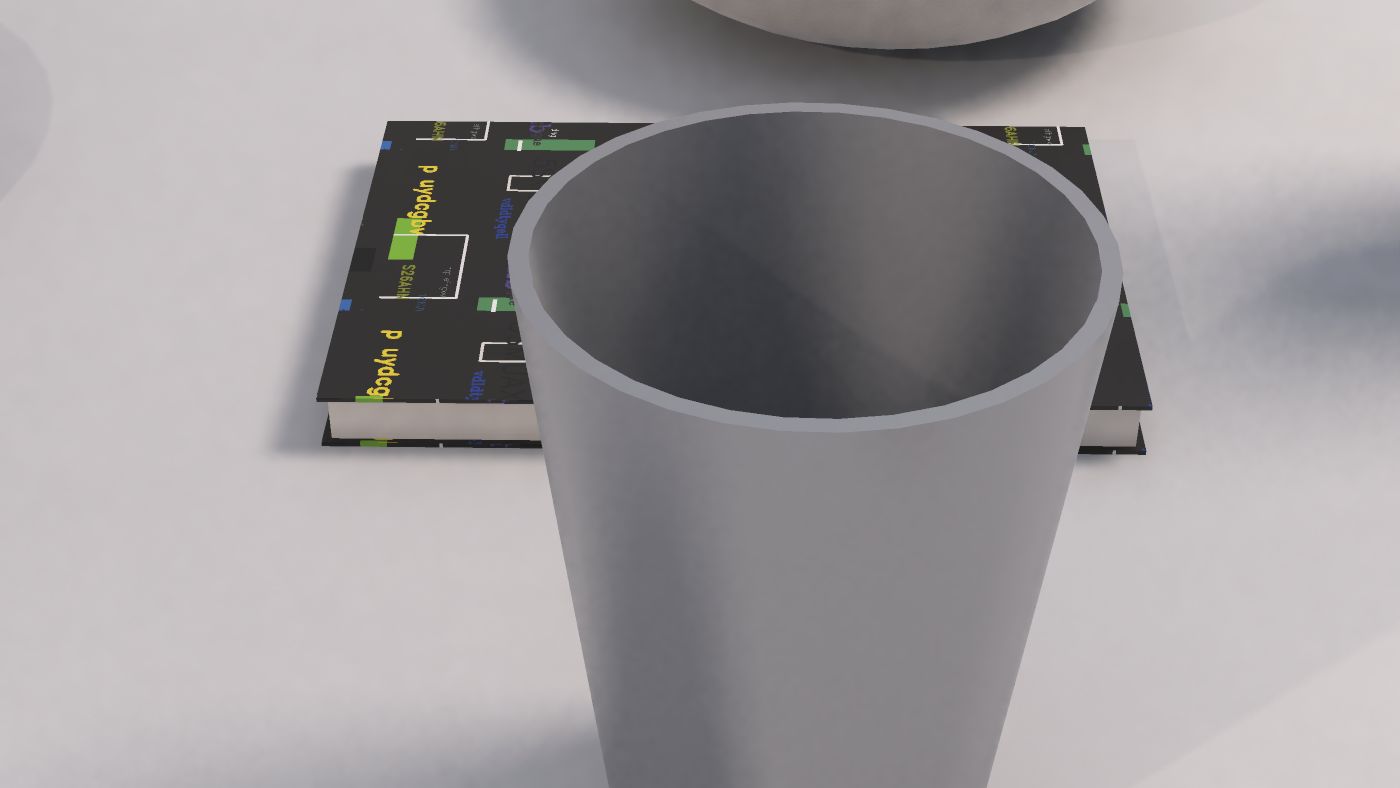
Input: If I drew a straight line from the spot at pixel (x=1094, y=378) to the cup at (x=808, y=531), how long would it be in cm?
Output: The distance is about 4.8 centimeters.
Input: If I drew a straight line from the spot at pixel (x=743, y=535) to the spot at pixel (x=292, y=187), how long would it be in cm?
Output: The distance is about 28.9 centimeters.
Input: If I drew a straight line from the spot at pixel (x=1071, y=415) to the spot at pixel (x=918, y=261), how long would it be in cm?
Output: The distance is about 6.1 centimeters.
Input: If I drew a straight line from the spot at pixel (x=987, y=637) to the spot at pixel (x=715, y=434), how long would it be in cm?
Output: The distance is about 6.3 centimeters.
Input: How far does the camera sit from the cup at (x=808, y=531) in cm?
Output: 31.0 centimeters or so.
Input: Would the spot at pixel (x=715, y=434) be more than 60 centimeters from the camera in this shot?
Output: no
